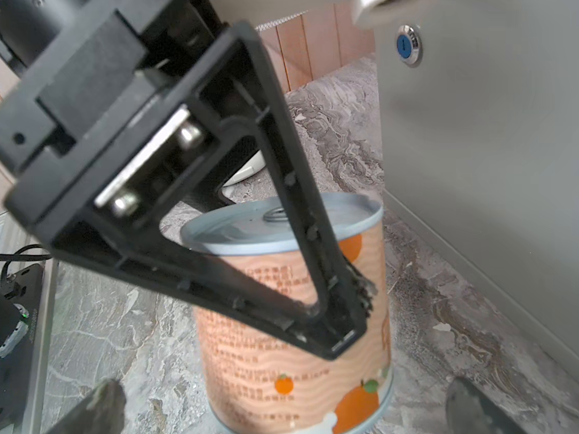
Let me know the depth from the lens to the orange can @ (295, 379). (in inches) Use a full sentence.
The orange can @ (295, 379) sits 4 inches from the camera.
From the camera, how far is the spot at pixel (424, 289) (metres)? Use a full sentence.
Measured from the camera, the spot at pixel (424, 289) is 0.31 metres away.
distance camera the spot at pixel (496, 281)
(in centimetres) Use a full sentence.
Along the camera's viewing axis, the spot at pixel (496, 281) is 27 centimetres out.
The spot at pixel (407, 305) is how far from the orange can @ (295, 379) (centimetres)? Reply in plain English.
Straight-line distance, the orange can @ (295, 379) to the spot at pixel (407, 305): 22 centimetres.
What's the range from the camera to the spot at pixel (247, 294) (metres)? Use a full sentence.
The camera sees the spot at pixel (247, 294) at a depth of 0.09 metres.
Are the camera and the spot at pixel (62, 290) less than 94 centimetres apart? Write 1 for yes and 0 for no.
1
